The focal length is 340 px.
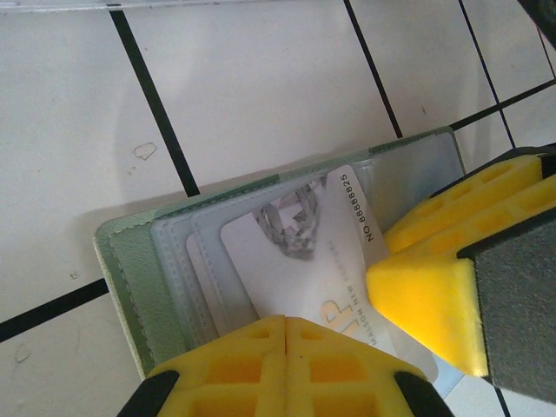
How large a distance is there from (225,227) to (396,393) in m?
0.06

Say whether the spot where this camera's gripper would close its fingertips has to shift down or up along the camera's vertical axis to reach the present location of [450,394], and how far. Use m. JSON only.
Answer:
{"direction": "down", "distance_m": 0.044}

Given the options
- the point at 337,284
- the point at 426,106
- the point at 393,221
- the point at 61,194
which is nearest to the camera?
the point at 61,194

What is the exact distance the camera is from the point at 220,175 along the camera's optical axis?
0.352 ft

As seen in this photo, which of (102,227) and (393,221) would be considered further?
(393,221)

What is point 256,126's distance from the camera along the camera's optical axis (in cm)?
11.7

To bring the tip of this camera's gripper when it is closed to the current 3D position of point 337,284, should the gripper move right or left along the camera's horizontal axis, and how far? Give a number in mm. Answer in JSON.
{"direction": "right", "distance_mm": 18}

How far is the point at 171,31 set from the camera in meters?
0.11

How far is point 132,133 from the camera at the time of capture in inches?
3.77

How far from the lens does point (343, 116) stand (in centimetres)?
13.8

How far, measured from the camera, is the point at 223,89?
0.11 meters

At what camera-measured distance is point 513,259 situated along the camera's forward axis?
77mm

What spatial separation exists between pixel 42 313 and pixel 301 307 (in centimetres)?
6.6

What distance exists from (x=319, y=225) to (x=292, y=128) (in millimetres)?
38

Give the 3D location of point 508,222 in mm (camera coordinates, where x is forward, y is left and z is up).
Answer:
(86, -58, -3)

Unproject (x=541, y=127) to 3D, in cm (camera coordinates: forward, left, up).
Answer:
(23.3, -18.2, 5.7)

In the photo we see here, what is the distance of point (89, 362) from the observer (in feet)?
0.27

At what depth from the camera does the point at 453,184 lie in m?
0.13

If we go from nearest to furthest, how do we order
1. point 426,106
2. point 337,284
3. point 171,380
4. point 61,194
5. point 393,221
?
point 171,380, point 61,194, point 337,284, point 393,221, point 426,106

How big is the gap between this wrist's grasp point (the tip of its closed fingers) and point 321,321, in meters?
0.02

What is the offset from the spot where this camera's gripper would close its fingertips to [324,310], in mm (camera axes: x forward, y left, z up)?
(12, -13, 3)

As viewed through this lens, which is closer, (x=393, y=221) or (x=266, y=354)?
(x=266, y=354)

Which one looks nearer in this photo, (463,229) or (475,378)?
(463,229)

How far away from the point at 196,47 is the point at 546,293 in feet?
0.38

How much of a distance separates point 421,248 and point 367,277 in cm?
2.1

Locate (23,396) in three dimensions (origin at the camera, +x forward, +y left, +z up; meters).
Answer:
(0.075, 0.056, -0.041)
